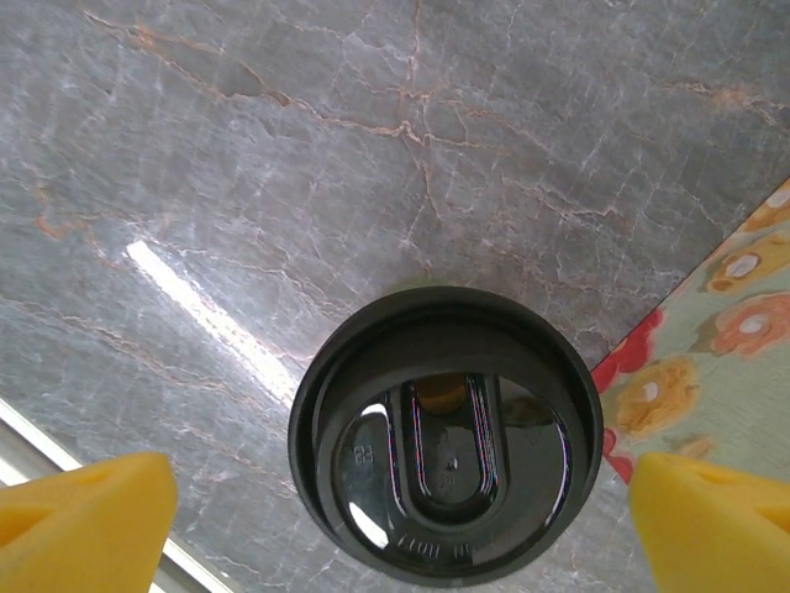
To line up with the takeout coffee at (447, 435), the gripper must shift right.
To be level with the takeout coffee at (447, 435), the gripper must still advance 3 cm.
